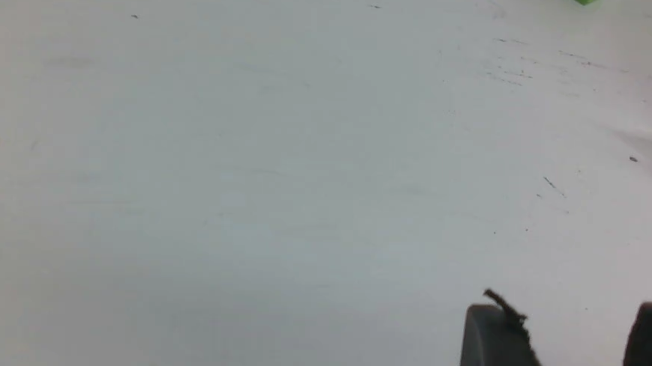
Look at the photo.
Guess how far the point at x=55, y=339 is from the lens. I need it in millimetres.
214 mm
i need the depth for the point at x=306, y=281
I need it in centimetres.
25.2 cm
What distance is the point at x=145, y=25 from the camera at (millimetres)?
343 mm
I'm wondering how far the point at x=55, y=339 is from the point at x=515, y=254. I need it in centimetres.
18.2 cm
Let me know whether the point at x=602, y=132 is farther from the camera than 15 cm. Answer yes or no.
yes
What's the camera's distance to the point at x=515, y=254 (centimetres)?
28.7 cm
